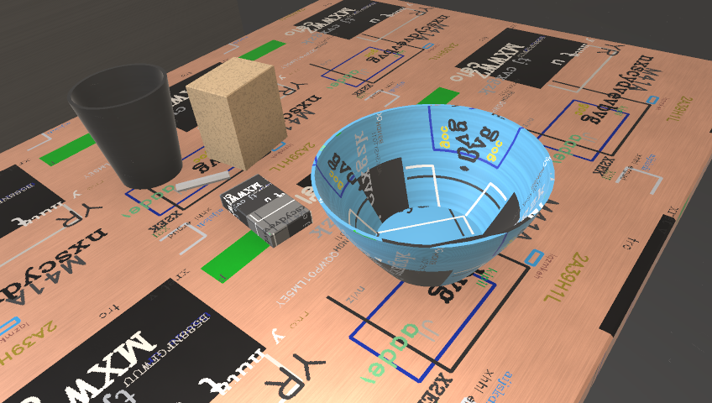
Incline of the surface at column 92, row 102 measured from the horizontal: 82°
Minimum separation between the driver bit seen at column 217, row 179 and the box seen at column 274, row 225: 1.1 inches
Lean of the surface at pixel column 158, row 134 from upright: 8°
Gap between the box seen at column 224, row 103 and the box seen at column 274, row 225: 1.1 inches
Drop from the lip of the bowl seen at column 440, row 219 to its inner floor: 2.7 inches
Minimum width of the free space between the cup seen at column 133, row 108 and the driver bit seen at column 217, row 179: 0.6 inches
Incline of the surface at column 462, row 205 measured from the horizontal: 59°
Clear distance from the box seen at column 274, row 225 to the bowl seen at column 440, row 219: 1.6 inches
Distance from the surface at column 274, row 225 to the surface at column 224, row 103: 4.5 inches
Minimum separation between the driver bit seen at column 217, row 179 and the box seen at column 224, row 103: 0.4 inches
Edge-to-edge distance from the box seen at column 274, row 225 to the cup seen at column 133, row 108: 2.7 inches
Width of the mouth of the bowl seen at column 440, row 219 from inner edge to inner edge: 5.8 inches
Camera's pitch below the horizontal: 40°
